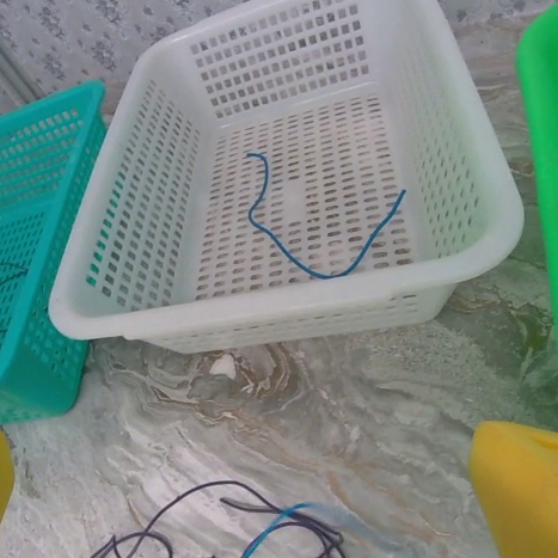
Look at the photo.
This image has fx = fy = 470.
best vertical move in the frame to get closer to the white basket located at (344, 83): up
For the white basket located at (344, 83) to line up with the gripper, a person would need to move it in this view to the left.
